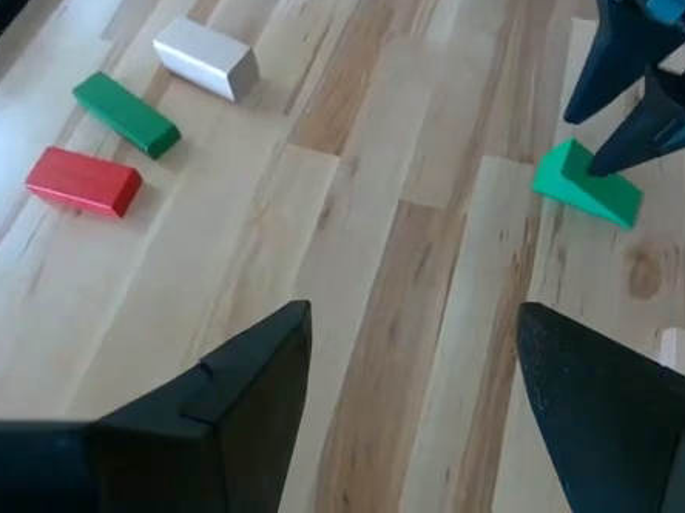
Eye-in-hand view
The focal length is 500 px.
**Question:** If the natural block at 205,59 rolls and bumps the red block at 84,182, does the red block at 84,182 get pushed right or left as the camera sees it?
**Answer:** left

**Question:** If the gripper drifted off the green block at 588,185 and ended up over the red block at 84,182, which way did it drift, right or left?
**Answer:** left

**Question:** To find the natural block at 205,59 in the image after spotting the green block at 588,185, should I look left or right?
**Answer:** left

